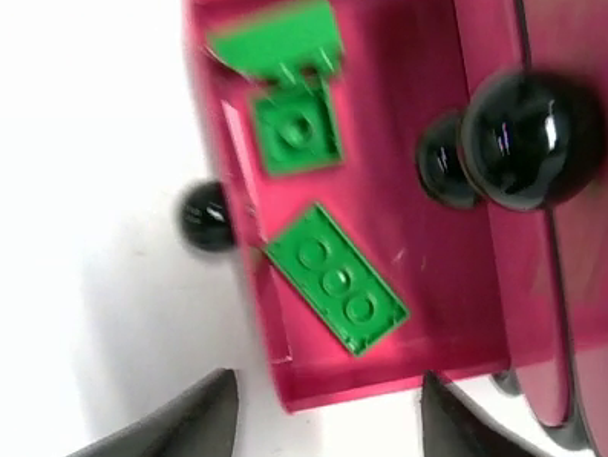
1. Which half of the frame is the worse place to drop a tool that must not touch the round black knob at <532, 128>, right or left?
right
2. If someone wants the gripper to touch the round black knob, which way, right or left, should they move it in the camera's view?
right
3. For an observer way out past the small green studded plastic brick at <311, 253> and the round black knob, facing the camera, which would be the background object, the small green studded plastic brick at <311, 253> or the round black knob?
the round black knob
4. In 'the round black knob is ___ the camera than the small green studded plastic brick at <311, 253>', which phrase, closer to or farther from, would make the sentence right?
closer to
